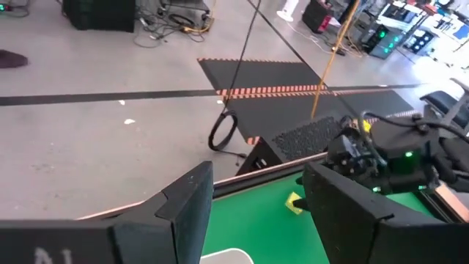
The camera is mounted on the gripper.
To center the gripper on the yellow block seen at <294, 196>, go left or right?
right
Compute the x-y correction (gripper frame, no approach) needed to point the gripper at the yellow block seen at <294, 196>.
right: 10.3 cm, down: 22.0 cm
